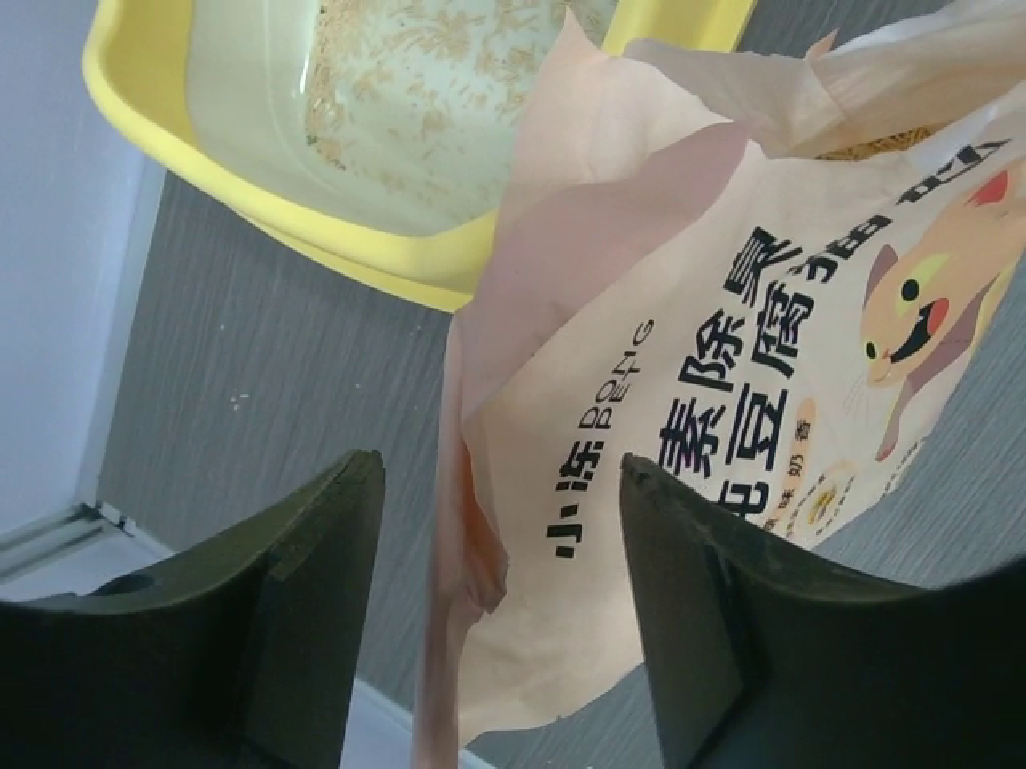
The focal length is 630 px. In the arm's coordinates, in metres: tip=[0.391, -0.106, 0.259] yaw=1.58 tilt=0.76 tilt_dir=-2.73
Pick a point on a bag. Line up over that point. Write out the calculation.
Bag: pixel (743, 295)
Where the gripper would land: (500, 465)
Error right in the image ≈ 0.051 m
Error up in the image ≈ 0.039 m
Image right, in the arm's axes = (cos(yaw), sin(yaw)) = (cos(1.58), sin(1.58)) = (-0.009, 1.000)
Image up, in the arm's axes = (-sin(yaw), cos(yaw)) = (-1.000, -0.009)
Move = error right × image right + error up × image up = 0.051 × (-0.009, 1.000) + 0.039 × (-1.000, -0.009) = (-0.039, 0.051) m
New position = tip + move = (0.391, -0.106) + (-0.039, 0.051) = (0.352, -0.055) m
Length of the move = √((-0.039)² + 0.051²) = 0.064 m
Lined up already (within 0.02 m)? 0.064 ≥ 0.02, so no
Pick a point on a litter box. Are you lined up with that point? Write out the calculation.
Litter box: pixel (350, 124)
Where the gripper would land: (500, 465)
Error right in the image ≈ -0.190 m
Error up in the image ≈ 0.136 m
Image right, in the arm's axes = (cos(yaw), sin(yaw)) = (cos(1.58), sin(1.58)) = (-0.009, 1.000)
Image up, in the arm's axes = (-sin(yaw), cos(yaw)) = (-1.000, -0.009)
Move = error right × image right + error up × image up = -0.190 × (-0.009, 1.000) + 0.136 × (-1.000, -0.009) = (-0.134, -0.191) m
New position = tip + move = (0.391, -0.106) + (-0.134, -0.191) = (0.257, -0.297) m
Length of the move = √((-0.134)² + (-0.191)²) = 0.233 m
Lined up (within 0.02 m)? 0.233 ≥ 0.02, so no
